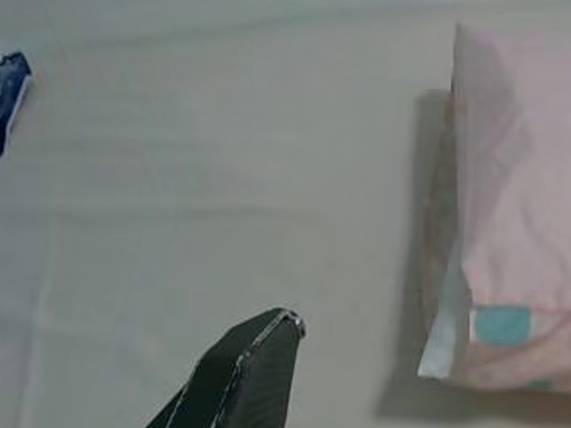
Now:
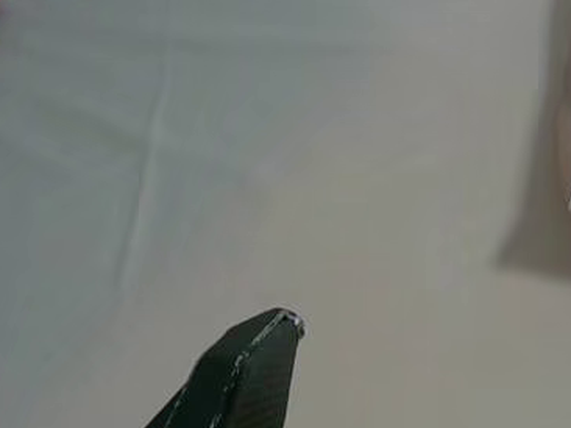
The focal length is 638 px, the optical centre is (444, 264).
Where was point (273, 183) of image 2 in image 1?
[160, 356]
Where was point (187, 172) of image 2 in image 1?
[74, 353]
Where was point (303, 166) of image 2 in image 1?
[189, 335]
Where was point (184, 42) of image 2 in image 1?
[68, 217]
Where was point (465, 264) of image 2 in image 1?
[347, 419]
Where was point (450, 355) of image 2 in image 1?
out of view
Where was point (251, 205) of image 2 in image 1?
[139, 381]
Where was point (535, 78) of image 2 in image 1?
[404, 222]
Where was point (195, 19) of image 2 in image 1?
[78, 191]
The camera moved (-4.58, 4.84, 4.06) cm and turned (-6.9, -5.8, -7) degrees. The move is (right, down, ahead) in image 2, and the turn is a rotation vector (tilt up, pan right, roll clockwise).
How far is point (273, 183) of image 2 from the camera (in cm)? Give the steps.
Match in image 1: (160, 356)
Lens distortion: small
With the camera's turn undone = (160, 356) rotated by (6.9, 5.8, 7) degrees = (232, 247)
Parallax in y = 247 − 183 = 64 px
Pixels from centre = 247 − 264 = -17 px
Depth = (focal length × move down − pixels from centre × move ahead) ÷ parallax = (638 × 4.84 − (-17) × 4.06) ÷ 64 = (3087.92 − (-69.02)) ÷ 64 = 3156.94 ÷ 64 = 49.3 cm
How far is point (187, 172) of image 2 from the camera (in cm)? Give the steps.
Match in image 1: (74, 353)
Lens distortion: small
With the camera's turn undone = (74, 353) rotated by (6.9, 5.8, 7) degrees = (154, 234)
Parallax in y = 234 − 172 = 62 px
Pixels from centre = 234 − 264 = -30 px
Depth = (focal length × move down − pixels from centre × move ahead) ÷ parallax = (638 × 4.84 − (-30) × 4.06) ÷ 62 = (3087.92 − (-121.8)) ÷ 62 = 3209.72 ÷ 62 = 51.8 cm
